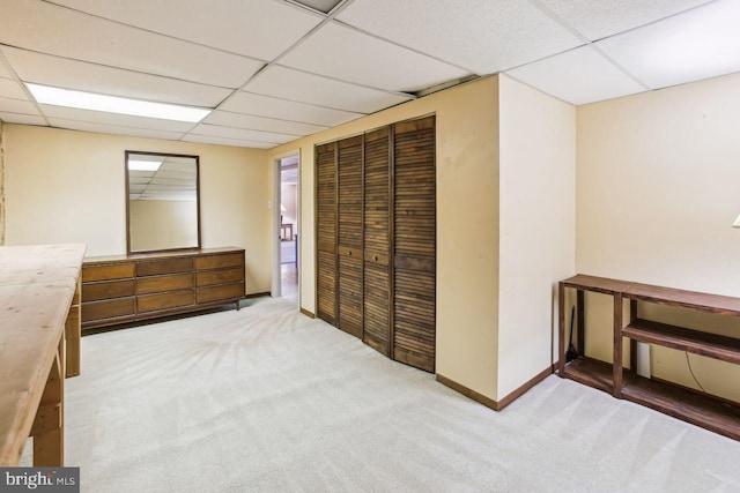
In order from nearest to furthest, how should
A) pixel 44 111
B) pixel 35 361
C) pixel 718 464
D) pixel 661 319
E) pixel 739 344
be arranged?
pixel 35 361 < pixel 718 464 < pixel 739 344 < pixel 661 319 < pixel 44 111

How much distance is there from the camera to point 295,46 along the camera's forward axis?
197 centimetres

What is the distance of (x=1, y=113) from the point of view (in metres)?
3.39

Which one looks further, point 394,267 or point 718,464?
point 394,267

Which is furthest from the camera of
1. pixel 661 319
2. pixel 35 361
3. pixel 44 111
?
pixel 44 111

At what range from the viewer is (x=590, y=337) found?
10.6 ft

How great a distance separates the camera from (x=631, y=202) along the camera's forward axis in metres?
2.89

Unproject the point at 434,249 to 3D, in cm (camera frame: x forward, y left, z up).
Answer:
(296, -53, -3)

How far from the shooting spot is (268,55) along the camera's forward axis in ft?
6.88

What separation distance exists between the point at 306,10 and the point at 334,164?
2472 mm

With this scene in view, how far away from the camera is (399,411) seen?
2465 mm

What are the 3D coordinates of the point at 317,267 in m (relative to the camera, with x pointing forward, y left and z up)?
(4.52, 0.66, -0.26)

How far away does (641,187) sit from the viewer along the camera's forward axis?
284 cm

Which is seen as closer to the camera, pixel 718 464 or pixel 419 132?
pixel 718 464

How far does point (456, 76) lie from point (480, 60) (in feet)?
1.06

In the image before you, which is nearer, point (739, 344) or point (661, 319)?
point (739, 344)

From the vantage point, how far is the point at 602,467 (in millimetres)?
1938

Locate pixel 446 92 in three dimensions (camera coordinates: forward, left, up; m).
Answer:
(2.70, -0.58, 1.16)

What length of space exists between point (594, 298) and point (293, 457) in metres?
2.78

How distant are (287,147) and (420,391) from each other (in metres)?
3.75

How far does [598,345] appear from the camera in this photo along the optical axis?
3.18 meters

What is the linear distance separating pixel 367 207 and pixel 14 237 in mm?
3851

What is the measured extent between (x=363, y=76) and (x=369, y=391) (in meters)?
2.28
